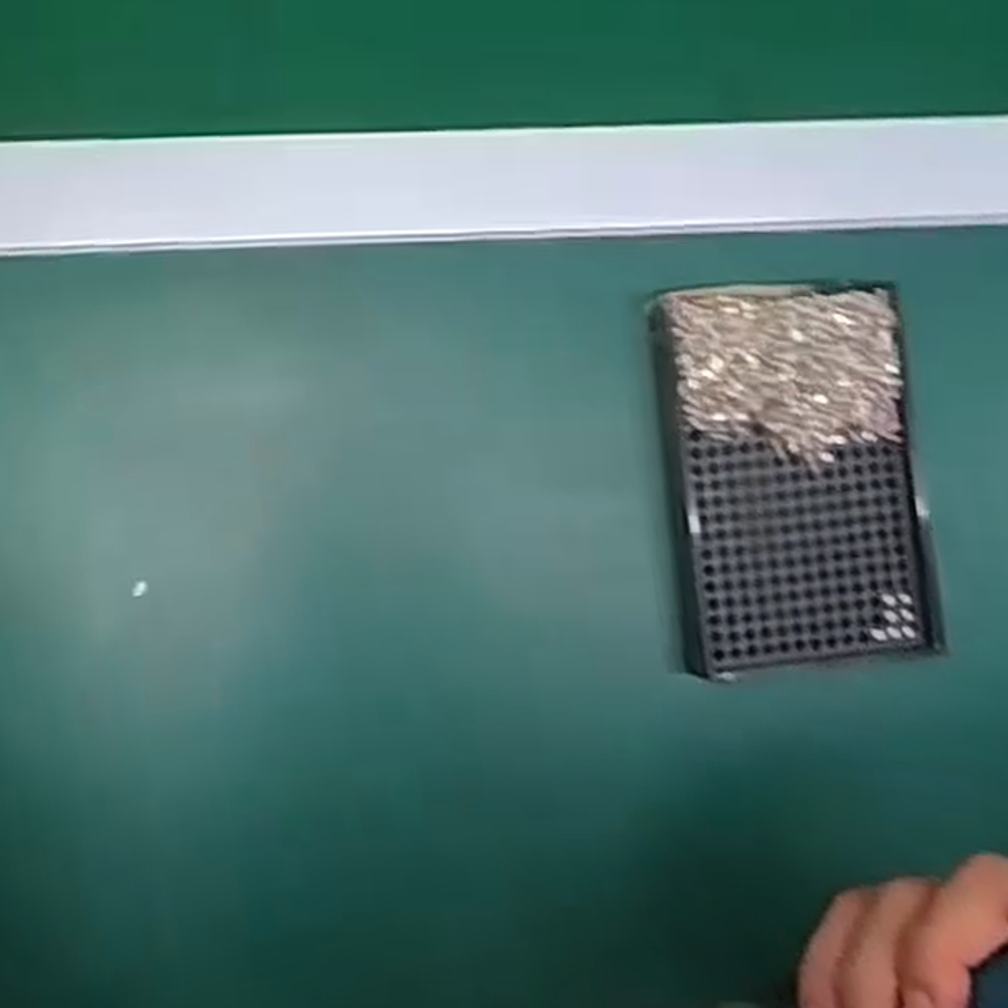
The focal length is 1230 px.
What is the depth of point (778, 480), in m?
0.440
